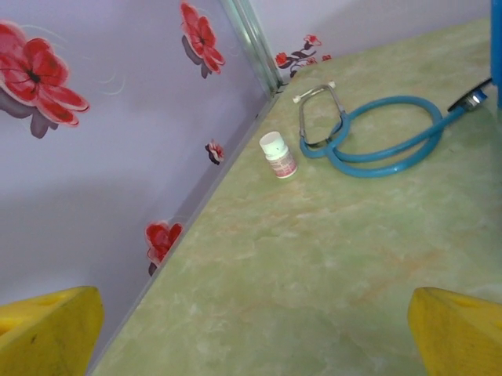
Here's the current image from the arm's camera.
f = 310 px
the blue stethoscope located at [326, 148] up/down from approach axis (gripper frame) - 6.0 centimeters down.
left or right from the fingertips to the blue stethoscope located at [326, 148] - Right.
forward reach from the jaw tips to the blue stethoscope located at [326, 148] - 26.1 centimeters.
